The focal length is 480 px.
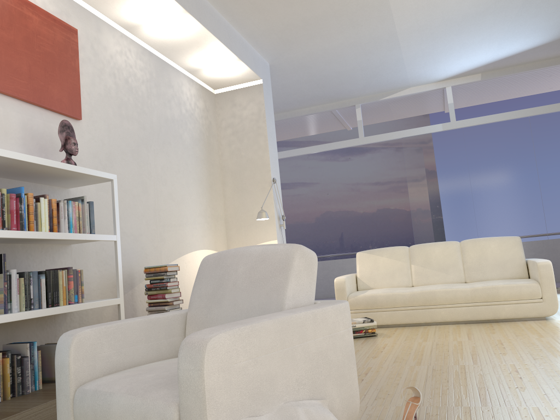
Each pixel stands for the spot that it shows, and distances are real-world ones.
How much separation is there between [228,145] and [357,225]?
805cm

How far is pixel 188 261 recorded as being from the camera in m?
5.44

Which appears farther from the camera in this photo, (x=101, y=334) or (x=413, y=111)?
(x=413, y=111)

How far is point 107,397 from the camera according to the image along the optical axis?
1.71m

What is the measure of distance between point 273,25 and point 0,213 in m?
4.01

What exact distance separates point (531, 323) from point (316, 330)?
3.55 meters

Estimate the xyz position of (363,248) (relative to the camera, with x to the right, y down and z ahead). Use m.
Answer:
(2.41, 1.10, 13.90)

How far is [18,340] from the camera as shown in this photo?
127 inches

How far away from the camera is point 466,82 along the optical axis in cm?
805

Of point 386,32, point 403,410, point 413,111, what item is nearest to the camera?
point 403,410

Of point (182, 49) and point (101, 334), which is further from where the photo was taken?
point (182, 49)

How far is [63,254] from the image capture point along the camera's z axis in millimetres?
3699

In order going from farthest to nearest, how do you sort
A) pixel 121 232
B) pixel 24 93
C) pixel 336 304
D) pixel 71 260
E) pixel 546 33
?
pixel 546 33
pixel 121 232
pixel 71 260
pixel 24 93
pixel 336 304

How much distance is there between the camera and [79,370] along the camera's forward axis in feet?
6.28

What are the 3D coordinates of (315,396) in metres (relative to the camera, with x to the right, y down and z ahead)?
(0.13, 0.69, 1.79)

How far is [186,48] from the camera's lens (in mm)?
5389

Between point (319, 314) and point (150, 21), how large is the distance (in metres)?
3.90

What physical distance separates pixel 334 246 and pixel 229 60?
854cm

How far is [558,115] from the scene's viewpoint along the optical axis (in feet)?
24.9

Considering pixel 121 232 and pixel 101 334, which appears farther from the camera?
pixel 121 232

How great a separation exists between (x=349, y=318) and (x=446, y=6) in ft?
16.0

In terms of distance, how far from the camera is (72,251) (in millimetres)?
3795

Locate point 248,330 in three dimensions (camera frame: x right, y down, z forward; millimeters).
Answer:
(-102, 389, 1570)
